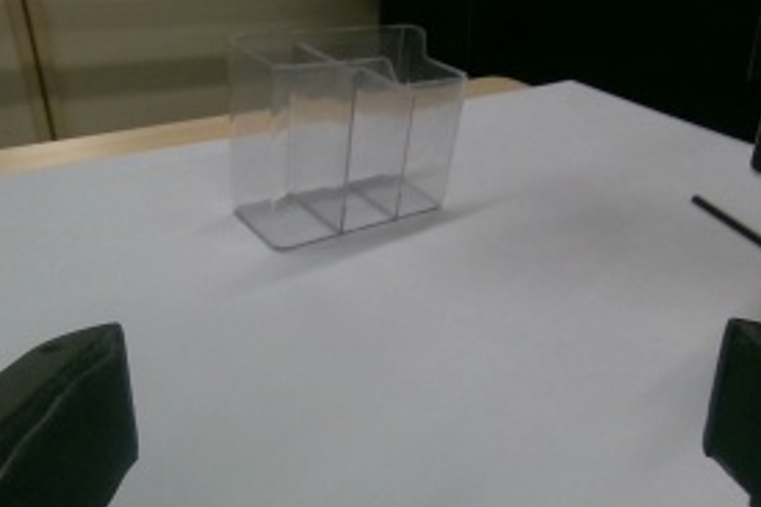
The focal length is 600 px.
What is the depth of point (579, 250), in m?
0.367
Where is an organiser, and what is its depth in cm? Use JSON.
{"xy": [344, 103], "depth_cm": 30.3}
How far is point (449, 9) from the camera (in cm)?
141.1
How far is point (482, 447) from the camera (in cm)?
23.1
